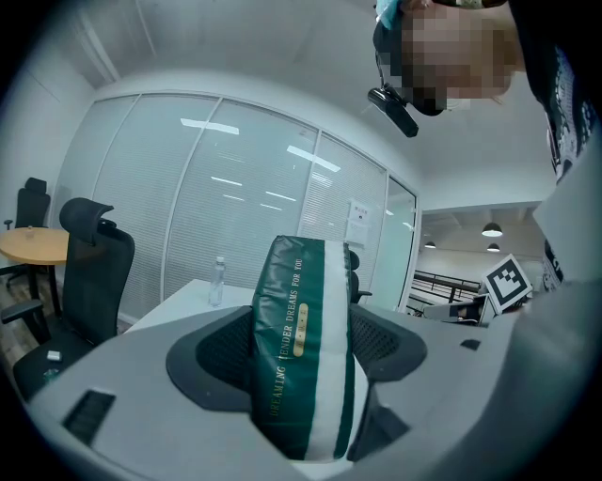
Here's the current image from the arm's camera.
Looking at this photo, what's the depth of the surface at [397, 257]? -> 72.6 inches
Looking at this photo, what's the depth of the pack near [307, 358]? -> 2.5 inches
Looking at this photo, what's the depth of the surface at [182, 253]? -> 37.6 inches
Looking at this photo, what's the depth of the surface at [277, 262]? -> 4.0 inches
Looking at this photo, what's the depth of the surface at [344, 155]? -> 56.7 inches
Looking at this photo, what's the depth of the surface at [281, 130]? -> 47.0 inches
